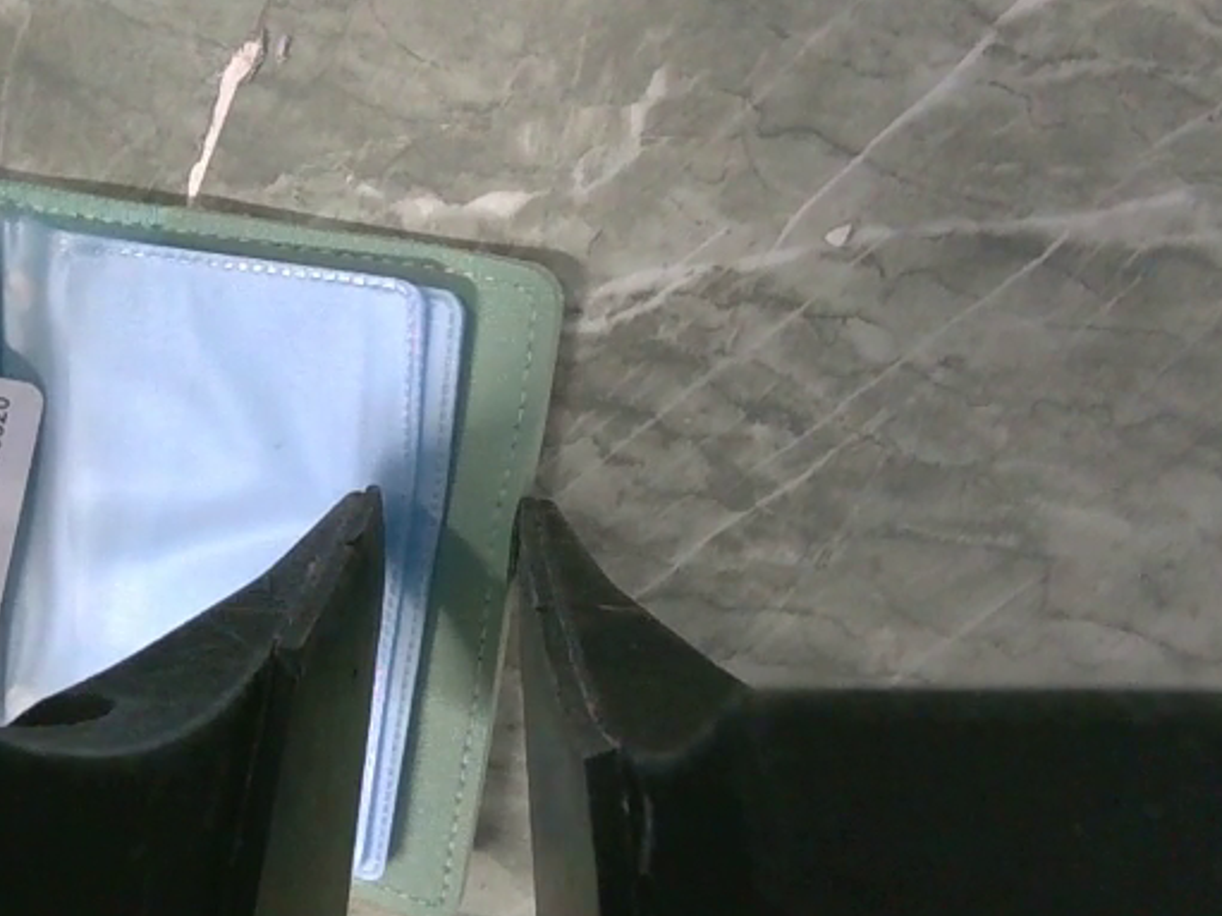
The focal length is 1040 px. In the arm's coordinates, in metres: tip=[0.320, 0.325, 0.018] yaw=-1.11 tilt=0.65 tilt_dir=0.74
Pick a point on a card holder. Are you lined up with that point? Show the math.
Card holder: at (27, 235)
Where the gripper would land if it went straight down: (454, 506)
Gap right in the picture ~ -0.065 m
Gap up in the picture ~ 0.039 m
Picture right, in the arm's axes = (cos(yaw), sin(yaw)) = (cos(-1.11), sin(-1.11)) = (0.445, -0.896)
Picture up, in the arm's axes = (-sin(yaw), cos(yaw)) = (0.896, 0.445)
Move = gap right * picture right + gap up * picture up = -0.065 * (0.445, -0.896) + 0.039 * (0.896, 0.445) = (0.006, 0.076) m
New position = tip + move = (0.320, 0.325) + (0.006, 0.076) = (0.326, 0.401) m
Length of the move = sqrt(0.006**2 + 0.076**2) = 0.076 m
Lined up (within 0.02 m)? 0.076 >= 0.02, so no
